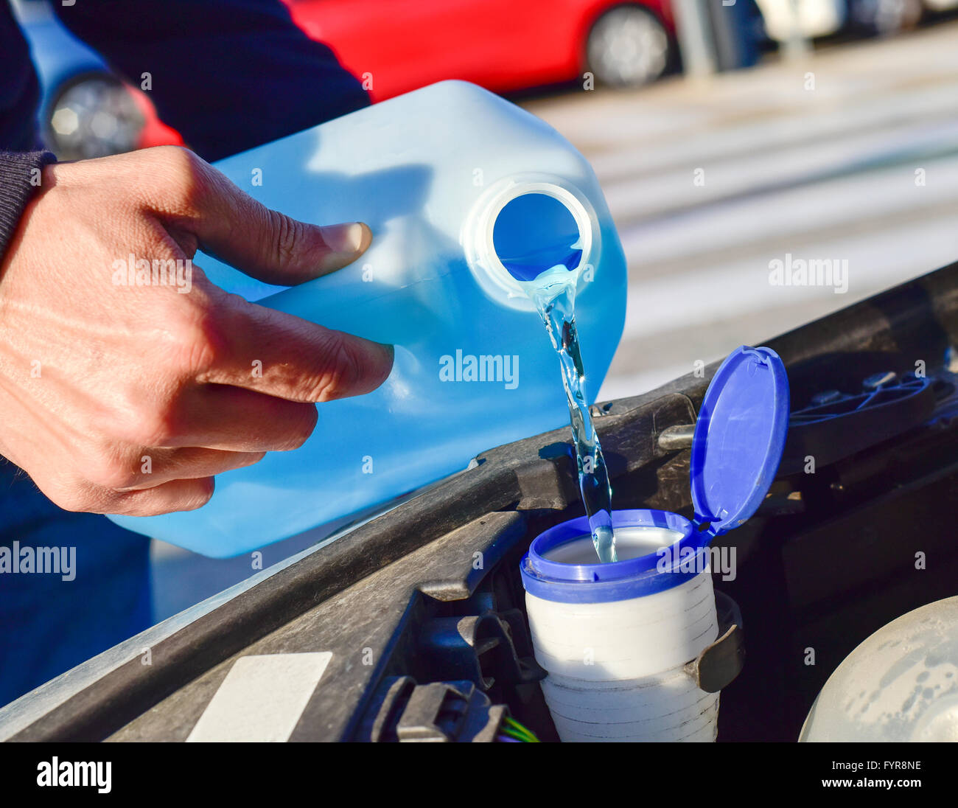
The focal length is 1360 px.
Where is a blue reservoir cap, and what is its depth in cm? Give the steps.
Location: (740, 437)
Edges: (715, 535), (760, 349)
Size in pixels = √((760 - 715)² + (535 - 349)²) = 191 px
Physical size ≈ 6.3 cm
Depth = focal length · physical size / size in pixels = 1360 · 6.3 / 191 = 44.9 cm
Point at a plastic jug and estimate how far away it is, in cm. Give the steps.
Location: (418, 300)
Edges: (233, 553), (533, 116)
Size in pixels = √((533 - 233)² + (553 - 116)²) = 530 px
Physical size ≈ 21.0 cm
Depth = focal length · physical size / size in pixels = 1360 · 21.0 / 530 = 53.9 cm
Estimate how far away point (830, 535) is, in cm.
48.5
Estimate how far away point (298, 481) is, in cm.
58.3
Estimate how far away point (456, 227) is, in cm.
51.6
